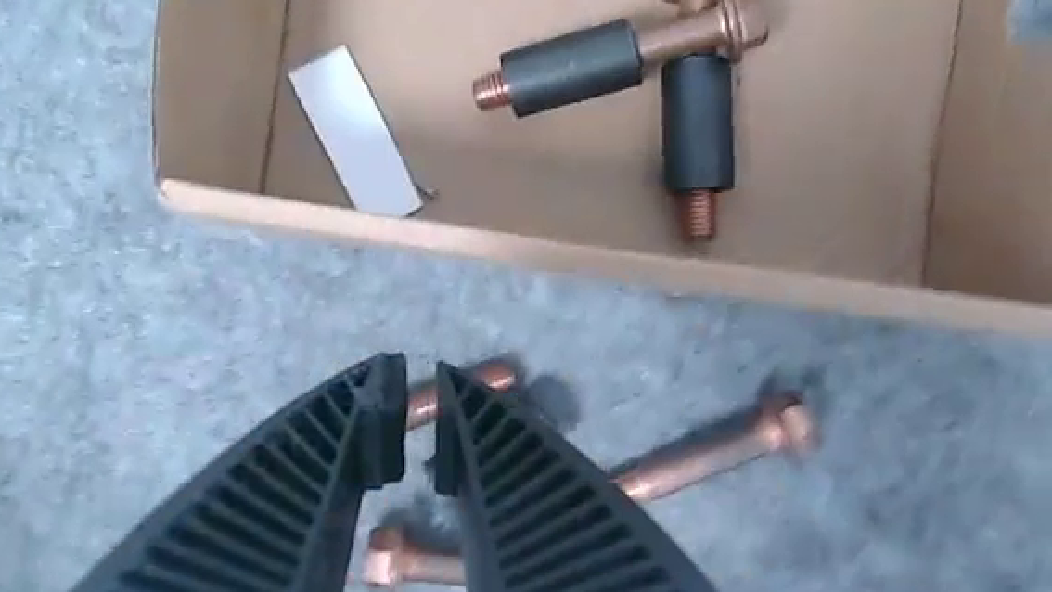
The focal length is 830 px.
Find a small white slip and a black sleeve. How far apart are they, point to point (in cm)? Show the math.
Small white slip: pixel (353, 134), depth ≈ 23.2 cm
Black sleeve: pixel (579, 71), depth ≈ 21.4 cm
Offset in the image plane ≈ 6.2 cm
Depth offset = 23.2 − 21.4 = 1.8 cm
Total distance = √(offset in the image plane² + depth offset²) = √(6.2² + 1.8²) = 6.5 cm
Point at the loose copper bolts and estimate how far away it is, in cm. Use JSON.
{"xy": [709, 450], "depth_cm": 21.7}
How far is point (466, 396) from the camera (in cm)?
12.1
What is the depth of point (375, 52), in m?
0.234
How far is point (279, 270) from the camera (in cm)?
23.2
